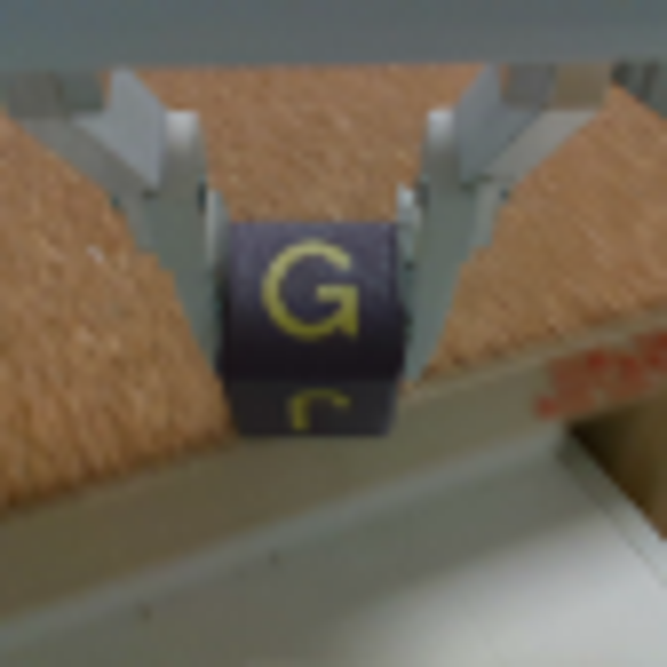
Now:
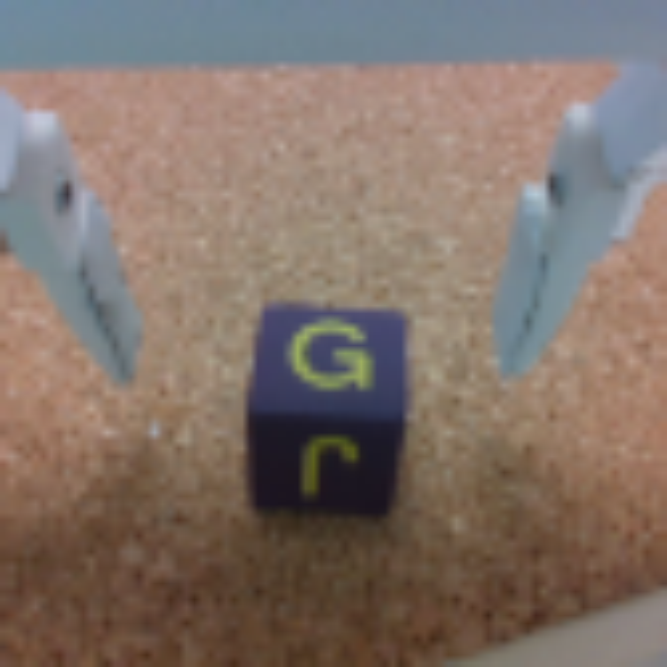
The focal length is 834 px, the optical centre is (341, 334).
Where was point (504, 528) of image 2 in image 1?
hidden
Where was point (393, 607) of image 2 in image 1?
hidden
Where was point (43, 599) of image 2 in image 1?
[7, 365]
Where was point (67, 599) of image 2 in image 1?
[28, 364]
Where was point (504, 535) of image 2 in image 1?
hidden
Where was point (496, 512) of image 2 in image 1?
hidden
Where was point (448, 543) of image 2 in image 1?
hidden
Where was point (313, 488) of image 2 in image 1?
moved
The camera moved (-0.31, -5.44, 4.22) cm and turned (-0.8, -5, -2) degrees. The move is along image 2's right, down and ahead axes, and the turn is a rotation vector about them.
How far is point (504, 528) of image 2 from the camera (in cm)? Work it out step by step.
Match in image 1: hidden, so can't triangulate
Depth by eye ≈ 19.8 cm
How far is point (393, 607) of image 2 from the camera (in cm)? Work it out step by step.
Match in image 1: hidden, so can't triangulate
Depth by eye ≈ 18.2 cm
